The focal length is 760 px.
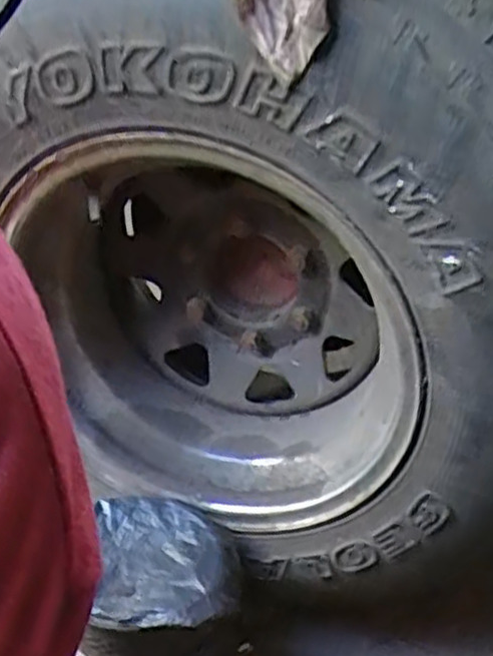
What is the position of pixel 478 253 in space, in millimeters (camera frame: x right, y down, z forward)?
(160, -49, 537)

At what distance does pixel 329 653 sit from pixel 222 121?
2.068 ft

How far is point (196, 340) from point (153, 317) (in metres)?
0.063

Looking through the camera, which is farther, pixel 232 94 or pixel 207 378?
pixel 207 378

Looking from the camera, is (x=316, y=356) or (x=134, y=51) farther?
(x=316, y=356)

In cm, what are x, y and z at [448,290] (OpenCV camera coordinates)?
(14.6, -2.4, 55.8)

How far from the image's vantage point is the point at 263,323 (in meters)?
0.850

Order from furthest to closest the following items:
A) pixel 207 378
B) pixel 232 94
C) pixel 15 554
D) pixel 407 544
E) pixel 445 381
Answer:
pixel 207 378 > pixel 407 544 > pixel 445 381 > pixel 232 94 > pixel 15 554

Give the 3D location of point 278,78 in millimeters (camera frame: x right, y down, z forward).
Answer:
(20, -152, 506)

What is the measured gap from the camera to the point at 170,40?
1.707ft

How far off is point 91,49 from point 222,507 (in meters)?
0.460

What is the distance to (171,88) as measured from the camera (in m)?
0.538

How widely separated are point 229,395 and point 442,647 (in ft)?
1.313

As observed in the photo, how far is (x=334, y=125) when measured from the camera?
512mm

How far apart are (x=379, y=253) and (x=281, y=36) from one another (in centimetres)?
16.1

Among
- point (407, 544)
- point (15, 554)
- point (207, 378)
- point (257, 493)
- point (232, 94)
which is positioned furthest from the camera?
point (207, 378)

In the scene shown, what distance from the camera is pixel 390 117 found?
0.505 metres

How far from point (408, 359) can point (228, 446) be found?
0.927ft

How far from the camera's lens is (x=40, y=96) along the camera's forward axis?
0.577m

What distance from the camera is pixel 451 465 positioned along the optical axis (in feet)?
2.118

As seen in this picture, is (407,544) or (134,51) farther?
(407,544)

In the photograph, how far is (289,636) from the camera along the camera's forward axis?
0.883 metres

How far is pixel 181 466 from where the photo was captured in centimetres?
83.1
